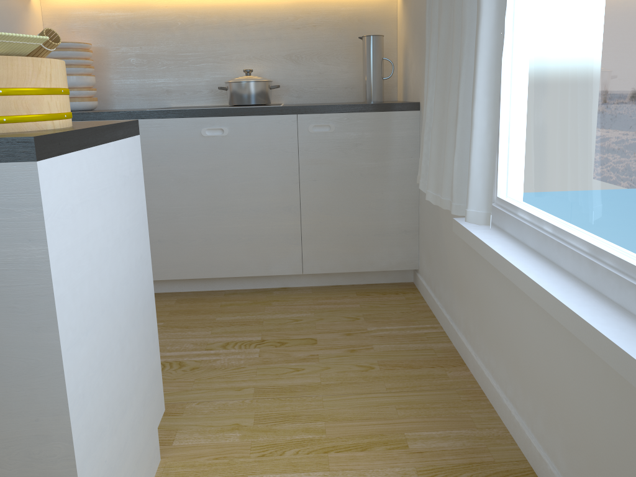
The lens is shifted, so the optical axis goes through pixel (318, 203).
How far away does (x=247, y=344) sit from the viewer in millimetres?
2264

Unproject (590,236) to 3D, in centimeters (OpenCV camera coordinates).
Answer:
(66, 8, 133)

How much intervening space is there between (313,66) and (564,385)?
2.34 m

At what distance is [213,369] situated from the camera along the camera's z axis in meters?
2.06

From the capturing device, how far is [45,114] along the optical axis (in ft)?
3.50

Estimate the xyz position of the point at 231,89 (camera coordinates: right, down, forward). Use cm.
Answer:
(-46, -62, 295)

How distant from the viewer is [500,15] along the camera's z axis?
1.52 metres

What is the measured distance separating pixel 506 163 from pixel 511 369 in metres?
0.67

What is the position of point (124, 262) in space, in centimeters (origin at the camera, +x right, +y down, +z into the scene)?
(-46, 14, 130)

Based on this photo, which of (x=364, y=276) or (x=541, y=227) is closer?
(x=541, y=227)

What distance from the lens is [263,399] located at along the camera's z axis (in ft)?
6.08

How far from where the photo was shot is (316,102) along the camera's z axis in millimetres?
3233

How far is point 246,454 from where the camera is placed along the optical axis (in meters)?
1.57

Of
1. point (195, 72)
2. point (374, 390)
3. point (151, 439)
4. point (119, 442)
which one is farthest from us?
point (195, 72)

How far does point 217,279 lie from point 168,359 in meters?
0.77

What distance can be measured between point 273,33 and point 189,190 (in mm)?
1079

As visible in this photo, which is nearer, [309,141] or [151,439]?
[151,439]

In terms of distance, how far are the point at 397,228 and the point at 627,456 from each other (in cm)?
179

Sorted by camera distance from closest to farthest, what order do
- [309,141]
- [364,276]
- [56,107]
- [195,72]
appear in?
[56,107], [309,141], [364,276], [195,72]

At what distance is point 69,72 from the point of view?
113 inches

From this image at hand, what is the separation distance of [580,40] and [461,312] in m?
1.12

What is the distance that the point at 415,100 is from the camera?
2.78 metres
